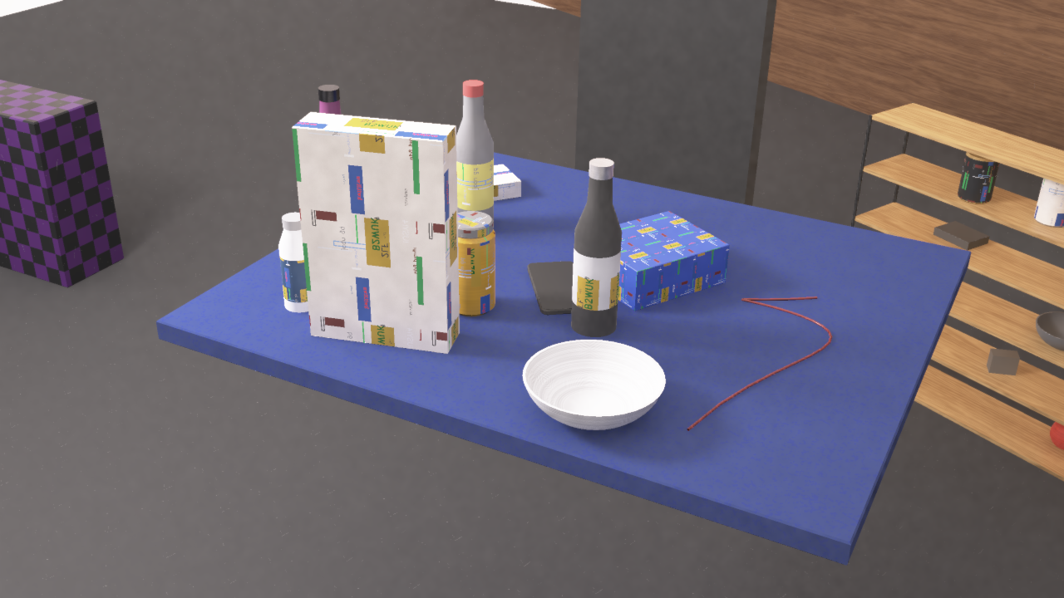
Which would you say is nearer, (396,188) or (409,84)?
(396,188)

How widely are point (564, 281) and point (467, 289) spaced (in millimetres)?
165

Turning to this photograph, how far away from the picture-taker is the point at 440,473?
2.529 metres

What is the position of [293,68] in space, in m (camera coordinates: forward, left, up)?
(5.189, 1.103, 1.068)

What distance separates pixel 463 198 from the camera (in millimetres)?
1703

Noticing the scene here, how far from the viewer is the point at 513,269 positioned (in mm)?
1625

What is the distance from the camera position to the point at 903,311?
5.031ft

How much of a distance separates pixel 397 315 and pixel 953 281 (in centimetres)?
80.4

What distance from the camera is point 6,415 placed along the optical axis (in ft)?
8.857

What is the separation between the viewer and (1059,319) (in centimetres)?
257.2

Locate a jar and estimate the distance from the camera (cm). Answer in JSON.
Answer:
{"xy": [476, 263], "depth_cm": 145.7}

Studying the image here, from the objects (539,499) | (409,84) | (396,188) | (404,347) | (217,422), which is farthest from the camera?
(409,84)

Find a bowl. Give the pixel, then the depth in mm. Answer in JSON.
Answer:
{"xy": [593, 383], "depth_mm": 1348}

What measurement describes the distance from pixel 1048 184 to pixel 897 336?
1.182 metres

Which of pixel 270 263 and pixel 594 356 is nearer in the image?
pixel 594 356

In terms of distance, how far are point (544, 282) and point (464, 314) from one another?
0.141m

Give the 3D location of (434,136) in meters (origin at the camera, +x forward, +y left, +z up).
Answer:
(1.292, 0.113, 0.187)

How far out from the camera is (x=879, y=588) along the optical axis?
2.224 metres

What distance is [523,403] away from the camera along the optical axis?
1320mm
